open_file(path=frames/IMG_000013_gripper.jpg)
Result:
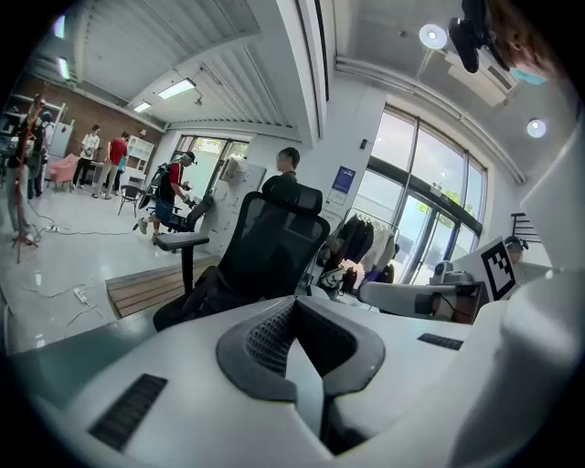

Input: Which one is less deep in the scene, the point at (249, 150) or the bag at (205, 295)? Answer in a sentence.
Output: That's the bag at (205, 295).
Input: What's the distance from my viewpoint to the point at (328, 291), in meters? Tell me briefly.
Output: About 2.29 m.
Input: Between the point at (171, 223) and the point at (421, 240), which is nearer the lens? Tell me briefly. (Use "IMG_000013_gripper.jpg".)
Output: Closer: the point at (171, 223)
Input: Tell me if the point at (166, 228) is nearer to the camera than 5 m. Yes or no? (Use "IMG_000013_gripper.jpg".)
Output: Yes
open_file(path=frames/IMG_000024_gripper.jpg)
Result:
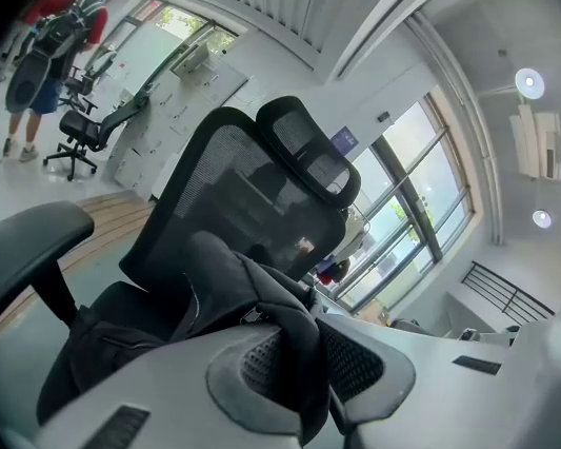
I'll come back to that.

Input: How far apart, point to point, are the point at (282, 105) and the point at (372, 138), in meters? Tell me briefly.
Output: About 2.27 m apart.
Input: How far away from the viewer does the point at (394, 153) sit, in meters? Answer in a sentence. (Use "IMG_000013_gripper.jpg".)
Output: It's 2.32 m away.
